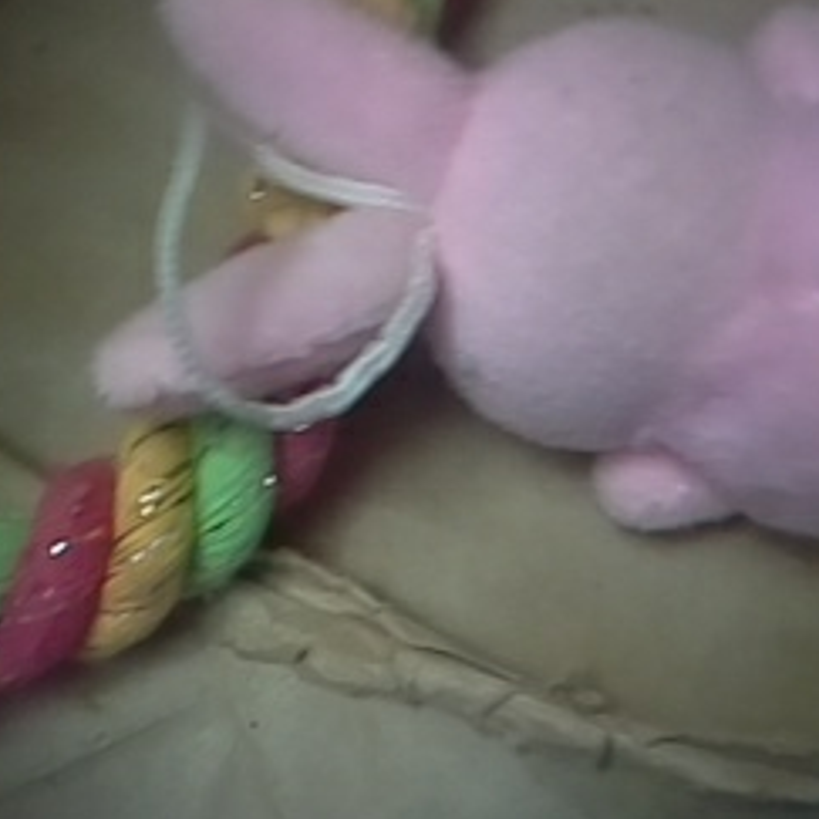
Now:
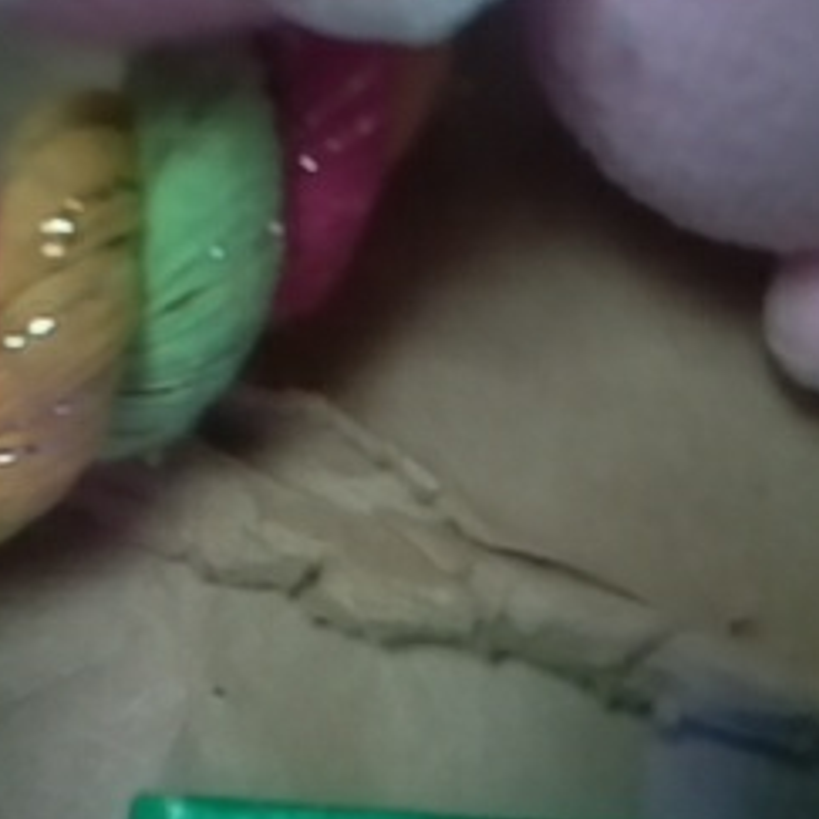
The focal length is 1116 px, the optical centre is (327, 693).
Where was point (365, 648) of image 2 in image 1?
[339, 696]
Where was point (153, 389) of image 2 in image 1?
[205, 568]
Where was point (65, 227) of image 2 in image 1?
[154, 496]
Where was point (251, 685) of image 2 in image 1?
[271, 720]
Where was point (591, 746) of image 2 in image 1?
[475, 754]
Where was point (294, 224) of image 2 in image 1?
[282, 472]
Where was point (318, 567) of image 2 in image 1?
[306, 650]
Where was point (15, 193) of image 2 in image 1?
[126, 476]
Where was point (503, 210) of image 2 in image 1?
[430, 408]
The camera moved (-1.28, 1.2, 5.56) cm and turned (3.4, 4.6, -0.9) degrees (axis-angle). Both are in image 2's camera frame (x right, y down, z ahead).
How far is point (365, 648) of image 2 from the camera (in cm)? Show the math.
In image 1: (339, 696)
Lens distortion: small
Corrected for the turn = (339, 696) rotated by (-3.4, -4.6, 0.9) degrees = (249, 762)
Disparity in x = 249 - 365 = -116 px
Pixels from centre = 249 - 327 = -78 px
Depth = (focal length * move right - pixels from centre * move ahead) / disparity = (1116 * (-1.28) - (-78) * 5.56) / (-116) = (-1428.48 - (-433.68)) / (-116) = -994.8 / (-116) = 8.6 cm
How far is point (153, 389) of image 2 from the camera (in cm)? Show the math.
In image 1: (205, 568)
Lens distortion: small
Corrected for the turn = (205, 568) rotated by (-3.4, -4.6, 0.9) degrees = (116, 631)
Disparity in y = 631 - 389 = 242 px
Pixels from centre = 631 - 693 = -62 px
Depth = (focal length * move down - pixels from centre * move ahead) / disparity = (1116 * 1.2 - (-62) * 5.56) / 242 = (1339.2 - (-344.72)) / 242 = 1683.92 / 242 = 7.0 cm
